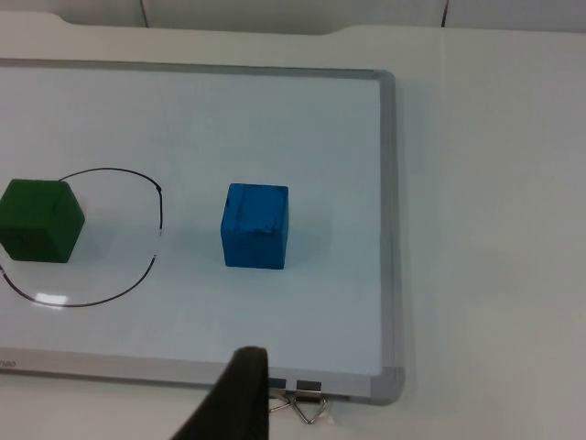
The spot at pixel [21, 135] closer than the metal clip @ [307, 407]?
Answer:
no
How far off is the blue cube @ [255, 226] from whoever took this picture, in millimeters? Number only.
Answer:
418
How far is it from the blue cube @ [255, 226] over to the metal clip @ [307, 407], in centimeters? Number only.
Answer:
13.5
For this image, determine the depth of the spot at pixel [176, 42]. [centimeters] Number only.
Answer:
68.6
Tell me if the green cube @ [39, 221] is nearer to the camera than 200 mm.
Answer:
no
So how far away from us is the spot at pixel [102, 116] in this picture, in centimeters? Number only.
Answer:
59.1
